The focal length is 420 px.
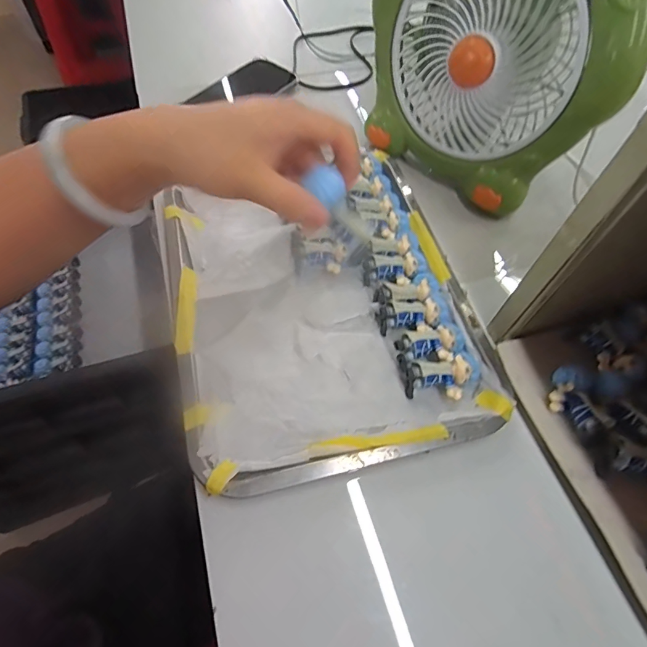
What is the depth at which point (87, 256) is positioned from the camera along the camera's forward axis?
0.762m

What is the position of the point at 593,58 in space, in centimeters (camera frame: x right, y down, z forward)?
(21.7, -21.3, 33.6)

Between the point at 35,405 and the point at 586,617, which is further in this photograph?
the point at 35,405

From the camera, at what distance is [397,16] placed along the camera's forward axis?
41.2 centimetres

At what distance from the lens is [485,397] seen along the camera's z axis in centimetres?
34.7

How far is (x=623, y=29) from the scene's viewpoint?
31.7cm

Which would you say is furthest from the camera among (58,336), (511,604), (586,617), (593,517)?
(58,336)

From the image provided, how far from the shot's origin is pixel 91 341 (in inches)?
27.13

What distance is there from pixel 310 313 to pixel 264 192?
0.576ft

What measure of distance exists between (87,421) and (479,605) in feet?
1.892

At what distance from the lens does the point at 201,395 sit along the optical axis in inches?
12.92

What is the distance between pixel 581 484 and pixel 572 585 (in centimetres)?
14.9

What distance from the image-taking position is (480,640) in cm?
42.4

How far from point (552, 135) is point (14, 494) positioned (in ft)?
3.212

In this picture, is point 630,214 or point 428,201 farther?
point 428,201

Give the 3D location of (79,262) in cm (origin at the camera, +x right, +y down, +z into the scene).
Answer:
(-44.2, -11.1, 75.7)

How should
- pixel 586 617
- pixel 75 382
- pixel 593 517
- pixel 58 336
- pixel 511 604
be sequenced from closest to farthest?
pixel 593 517 < pixel 586 617 < pixel 511 604 < pixel 75 382 < pixel 58 336

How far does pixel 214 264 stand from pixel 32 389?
1.067 feet

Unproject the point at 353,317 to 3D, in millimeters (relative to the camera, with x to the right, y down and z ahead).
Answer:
(28, -6, 387)

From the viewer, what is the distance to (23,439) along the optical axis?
2.024 ft

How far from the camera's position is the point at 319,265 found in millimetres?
412

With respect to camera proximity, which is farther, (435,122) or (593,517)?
(435,122)

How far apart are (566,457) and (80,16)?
7.162ft
